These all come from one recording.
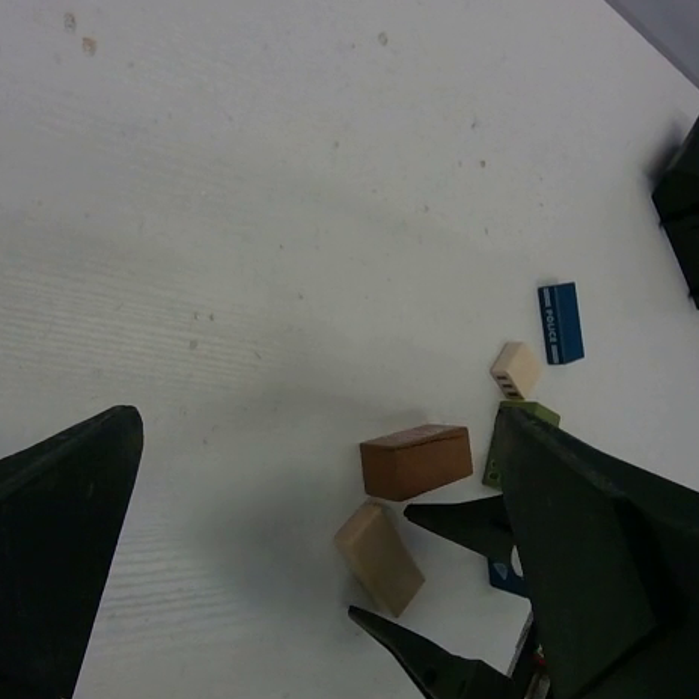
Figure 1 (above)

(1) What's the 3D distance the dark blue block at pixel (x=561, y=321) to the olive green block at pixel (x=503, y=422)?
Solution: 0.336 m
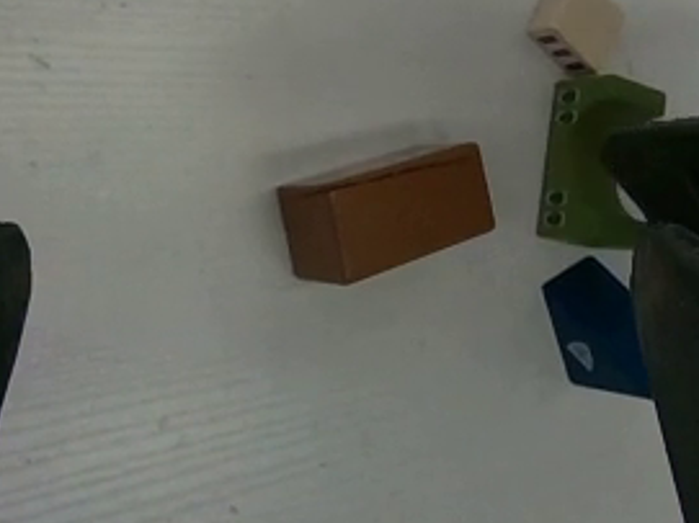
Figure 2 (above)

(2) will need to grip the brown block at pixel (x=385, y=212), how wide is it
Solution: 0.032 m
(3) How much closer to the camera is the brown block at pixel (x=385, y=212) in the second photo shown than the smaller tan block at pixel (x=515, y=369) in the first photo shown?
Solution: 0.105 m
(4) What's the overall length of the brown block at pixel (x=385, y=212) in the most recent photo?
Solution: 0.066 m
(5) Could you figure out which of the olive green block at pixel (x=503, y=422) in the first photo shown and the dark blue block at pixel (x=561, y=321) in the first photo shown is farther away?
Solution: the dark blue block
